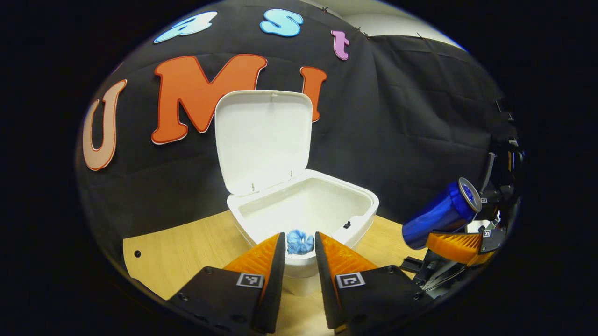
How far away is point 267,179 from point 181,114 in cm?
34.2

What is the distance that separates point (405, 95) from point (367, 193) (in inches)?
27.28

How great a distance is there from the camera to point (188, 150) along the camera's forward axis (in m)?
0.37

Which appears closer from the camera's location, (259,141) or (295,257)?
(295,257)

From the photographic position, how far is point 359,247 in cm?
39.4

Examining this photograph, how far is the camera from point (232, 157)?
0.22 meters

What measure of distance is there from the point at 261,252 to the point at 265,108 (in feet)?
0.76

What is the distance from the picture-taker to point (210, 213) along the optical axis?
19.96 inches

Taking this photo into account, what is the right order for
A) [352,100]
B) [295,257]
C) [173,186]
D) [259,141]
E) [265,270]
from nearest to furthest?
1. [265,270]
2. [295,257]
3. [259,141]
4. [173,186]
5. [352,100]

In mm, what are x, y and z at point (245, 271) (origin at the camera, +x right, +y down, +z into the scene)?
(-35, 74, 70)

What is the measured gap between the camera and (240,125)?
209 mm

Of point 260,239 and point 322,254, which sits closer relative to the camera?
point 322,254

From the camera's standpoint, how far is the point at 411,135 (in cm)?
57.2

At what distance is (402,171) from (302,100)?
0.68m

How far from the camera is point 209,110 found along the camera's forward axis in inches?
14.12

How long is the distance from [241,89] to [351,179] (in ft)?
2.42

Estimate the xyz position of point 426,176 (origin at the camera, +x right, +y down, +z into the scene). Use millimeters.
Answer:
(657, 35, 564)

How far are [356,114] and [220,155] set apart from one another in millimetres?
714

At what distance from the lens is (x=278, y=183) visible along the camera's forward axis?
312 millimetres

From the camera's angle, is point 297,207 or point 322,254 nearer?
point 322,254

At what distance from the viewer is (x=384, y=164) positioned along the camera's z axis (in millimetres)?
704

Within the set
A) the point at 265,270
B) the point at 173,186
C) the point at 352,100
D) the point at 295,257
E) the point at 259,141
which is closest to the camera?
the point at 265,270

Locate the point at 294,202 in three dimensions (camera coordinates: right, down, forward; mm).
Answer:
(-12, 89, 358)
